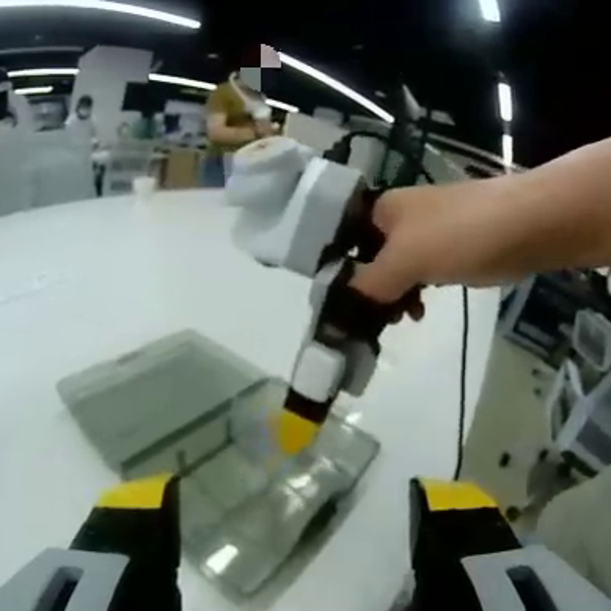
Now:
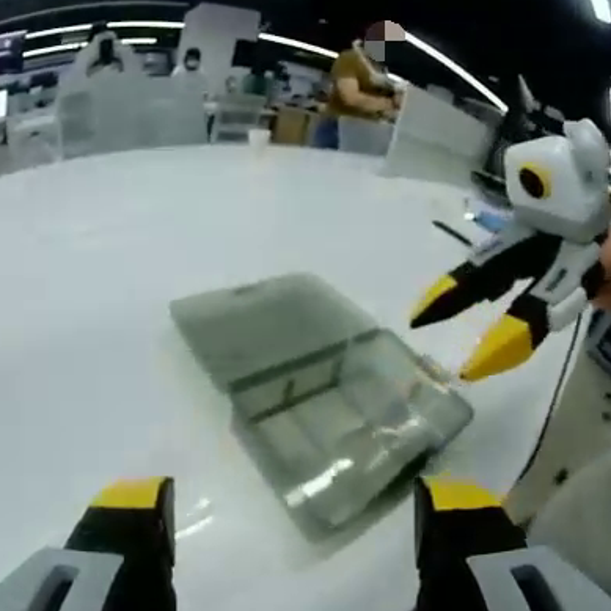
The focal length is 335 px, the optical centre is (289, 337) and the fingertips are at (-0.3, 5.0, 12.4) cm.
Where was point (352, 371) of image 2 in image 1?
[244, 427]
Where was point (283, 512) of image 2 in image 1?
[201, 580]
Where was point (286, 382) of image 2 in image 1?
[177, 452]
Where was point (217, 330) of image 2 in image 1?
[105, 406]
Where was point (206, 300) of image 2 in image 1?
[92, 375]
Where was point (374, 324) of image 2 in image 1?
[260, 374]
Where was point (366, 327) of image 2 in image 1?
[252, 379]
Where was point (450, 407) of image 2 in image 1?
[355, 444]
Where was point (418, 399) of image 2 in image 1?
[320, 442]
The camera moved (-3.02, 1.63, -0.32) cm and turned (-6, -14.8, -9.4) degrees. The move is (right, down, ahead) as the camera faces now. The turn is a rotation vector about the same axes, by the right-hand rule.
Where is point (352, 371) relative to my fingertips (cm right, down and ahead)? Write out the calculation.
Match in image 1: (244, 427)
Lens distortion: too large to triangulate
Depth by eye ≈ 30.6 cm
Right of the camera = (x - centre x) × depth / focal length = (352 - 289) × 30.6 / 335 = 5.8 cm
Down from the camera = (y - centre y) × depth / focal length = (371 - 337) × 30.6 / 335 = 3.1 cm
From the fingertips = (right, down, depth) - fingertips = (5.8, 3.1, 30.6) - (-0.3, 5.0, 12.4) = (6.1, -1.9, 18.2) cm
Between the fingers? no
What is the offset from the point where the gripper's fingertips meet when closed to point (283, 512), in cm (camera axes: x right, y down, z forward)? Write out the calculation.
Match in image 1: (201, 580)
Lens distortion: too large to triangulate
Depth by eye ≈ 20.4 cm
Right of the camera ≈ -0.4 cm
Down from the camera ≈ 11.9 cm
From the fingertips = (right, down, depth) - fingertips = (-0.4, 11.9, 20.4) - (-0.3, 5.0, 12.4) = (-0.1, 6.9, 8.0) cm
Between the fingers? no
